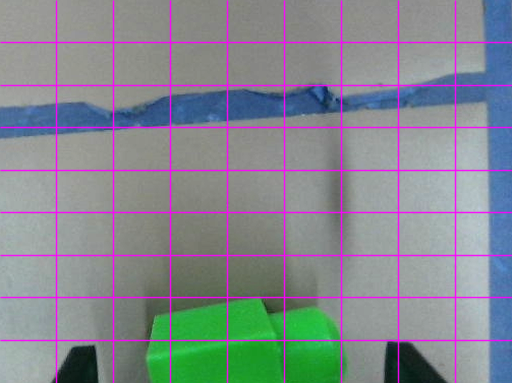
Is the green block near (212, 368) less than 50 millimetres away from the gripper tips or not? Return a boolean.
True
